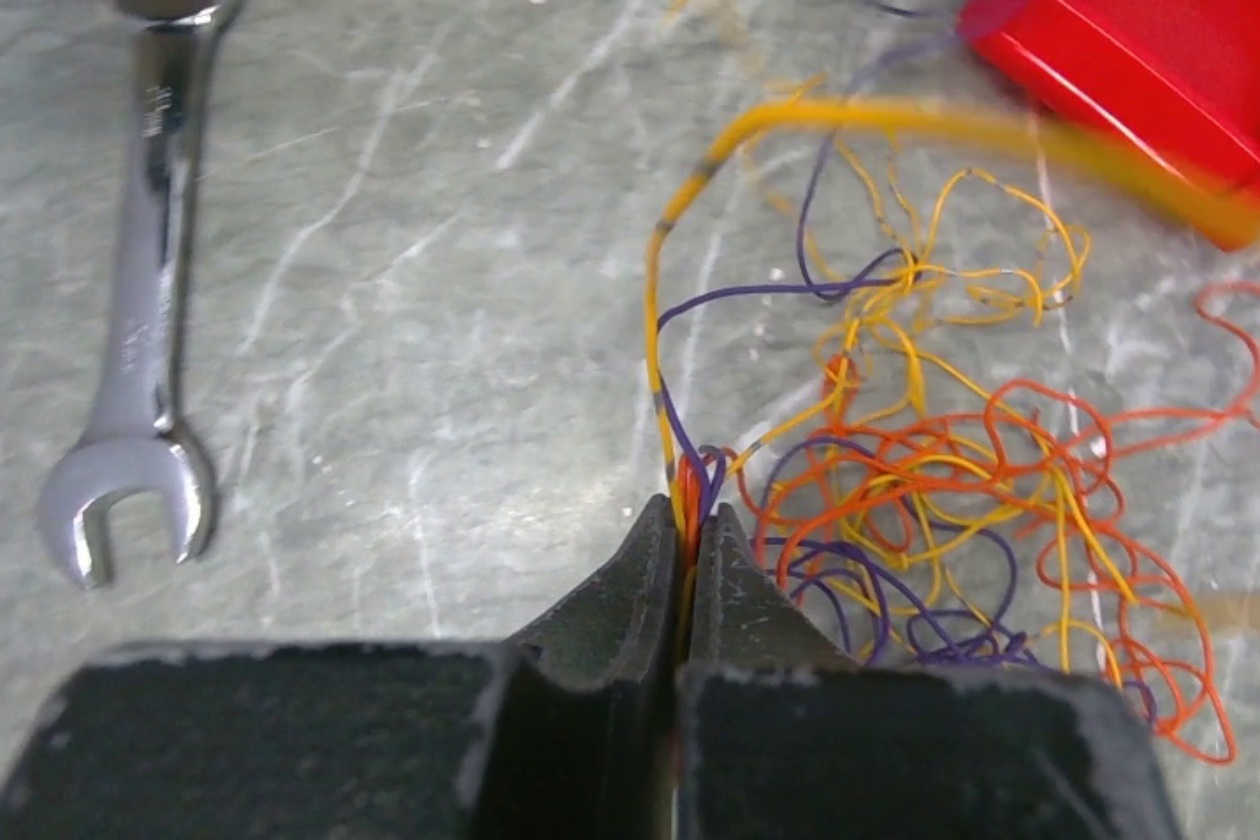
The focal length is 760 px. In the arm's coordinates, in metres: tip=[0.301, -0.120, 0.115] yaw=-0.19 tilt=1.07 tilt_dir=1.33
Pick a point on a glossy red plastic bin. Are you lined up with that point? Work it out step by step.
Glossy red plastic bin: at (1252, 88)
Spot straight below the gripper: (683, 536)
Offset right in the picture ≈ 0.209 m
Offset up in the picture ≈ 0.170 m
Picture right, in the arm's axes = (cos(yaw), sin(yaw)) = (cos(-0.19), sin(-0.19)) = (0.982, -0.189)
Picture up, in the arm's axes = (-sin(yaw), cos(yaw)) = (0.189, 0.982)
Move = offset right × picture right + offset up × picture up = 0.209 × (0.982, -0.189) + 0.170 × (0.189, 0.982) = (0.237, 0.127) m
New position = tip + move = (0.301, -0.120) + (0.237, 0.127) = (0.538, 0.007) m
Length of the move = √(0.237² + 0.127²) = 0.269 m
Lined up (within 0.02 m)? 0.269 ≥ 0.02, so no
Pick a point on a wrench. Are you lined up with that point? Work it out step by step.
Wrench: at (134, 456)
Spot straight below the gripper: (683, 536)
Offset right in the picture ≈ -0.172 m
Offset up in the picture ≈ 0.021 m
Picture right, in the arm's axes = (cos(yaw), sin(yaw)) = (cos(-0.19), sin(-0.19)) = (0.982, -0.189)
Picture up, in the arm's axes = (-sin(yaw), cos(yaw)) = (0.189, 0.982)
Move = offset right × picture right + offset up × picture up = -0.172 × (0.982, -0.189) + 0.021 × (0.189, 0.982) = (-0.165, 0.053) m
New position = tip + move = (0.301, -0.120) + (-0.165, 0.053) = (0.136, -0.067) m
Length of the move = √((-0.165)² + 0.053²) = 0.173 m
Lined up (within 0.02 m)? 0.173 ≥ 0.02, so no
